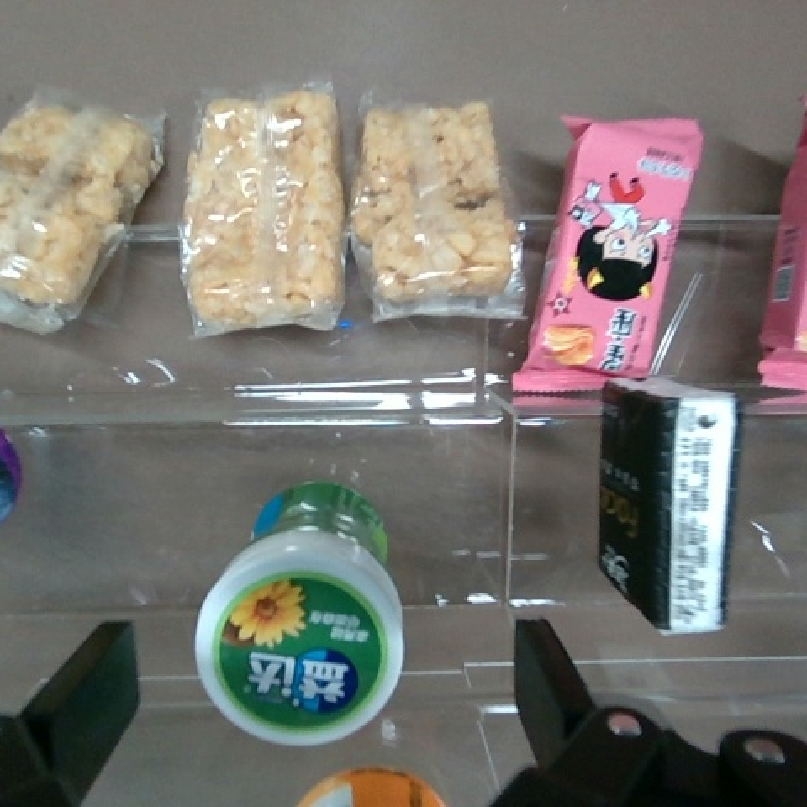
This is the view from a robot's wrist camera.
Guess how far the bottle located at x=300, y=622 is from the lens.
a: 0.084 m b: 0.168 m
b

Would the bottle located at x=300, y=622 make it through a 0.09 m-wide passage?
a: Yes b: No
a

